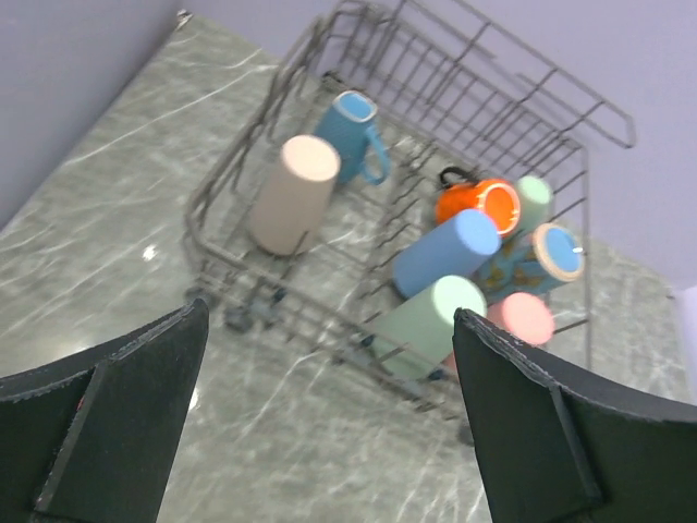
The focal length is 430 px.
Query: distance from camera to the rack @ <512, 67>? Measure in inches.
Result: Approx. 25.8 in
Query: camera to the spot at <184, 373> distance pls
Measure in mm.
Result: Approx. 129 mm
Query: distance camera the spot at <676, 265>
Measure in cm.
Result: Approx. 91.5 cm
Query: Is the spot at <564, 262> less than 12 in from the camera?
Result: No
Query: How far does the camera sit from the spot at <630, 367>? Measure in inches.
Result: Approx. 30.4 in
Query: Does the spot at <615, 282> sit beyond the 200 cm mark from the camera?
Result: No
